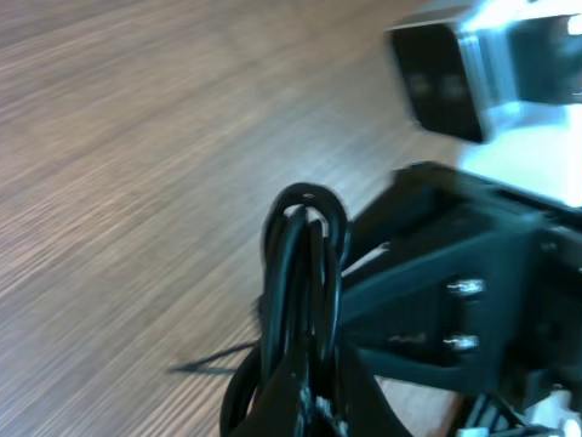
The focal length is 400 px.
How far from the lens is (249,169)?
37.1cm

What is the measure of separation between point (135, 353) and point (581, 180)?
0.951 feet

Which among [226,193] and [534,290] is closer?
[534,290]

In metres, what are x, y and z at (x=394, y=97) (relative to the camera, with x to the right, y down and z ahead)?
(0.130, -0.151, 0.482)

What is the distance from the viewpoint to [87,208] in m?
0.308

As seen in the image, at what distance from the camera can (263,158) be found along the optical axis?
0.381m

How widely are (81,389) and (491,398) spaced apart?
373mm

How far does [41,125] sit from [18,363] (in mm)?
170

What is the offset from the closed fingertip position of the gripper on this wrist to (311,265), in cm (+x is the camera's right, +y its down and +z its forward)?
(-0.2, -2.1, 1.6)

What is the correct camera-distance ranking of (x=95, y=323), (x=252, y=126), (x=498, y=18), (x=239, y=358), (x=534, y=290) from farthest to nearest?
(x=252, y=126) → (x=239, y=358) → (x=95, y=323) → (x=534, y=290) → (x=498, y=18)

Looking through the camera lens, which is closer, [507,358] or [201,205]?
[507,358]

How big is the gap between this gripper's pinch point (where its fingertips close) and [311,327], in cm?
1.0

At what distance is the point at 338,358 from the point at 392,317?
0.050 meters

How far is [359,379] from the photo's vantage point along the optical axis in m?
0.070

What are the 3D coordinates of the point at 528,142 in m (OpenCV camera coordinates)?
(0.084, -0.027, 0.132)

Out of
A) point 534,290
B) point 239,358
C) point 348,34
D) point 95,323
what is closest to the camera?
point 534,290

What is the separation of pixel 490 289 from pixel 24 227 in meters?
0.300

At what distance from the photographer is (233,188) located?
360 mm

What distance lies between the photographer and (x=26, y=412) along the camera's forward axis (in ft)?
0.850

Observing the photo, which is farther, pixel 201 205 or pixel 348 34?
pixel 348 34

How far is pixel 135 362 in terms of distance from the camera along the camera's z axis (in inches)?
11.40

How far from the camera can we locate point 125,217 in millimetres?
316

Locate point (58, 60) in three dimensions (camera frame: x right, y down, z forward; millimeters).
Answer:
(-186, -127, 332)

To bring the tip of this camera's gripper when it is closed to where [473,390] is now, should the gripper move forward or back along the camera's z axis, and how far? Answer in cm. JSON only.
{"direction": "forward", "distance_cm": 4.0}

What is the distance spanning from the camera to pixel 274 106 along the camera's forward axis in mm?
404

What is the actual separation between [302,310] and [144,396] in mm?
229

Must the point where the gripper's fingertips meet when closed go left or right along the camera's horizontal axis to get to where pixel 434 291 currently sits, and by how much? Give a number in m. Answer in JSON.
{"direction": "right", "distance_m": 0.039}
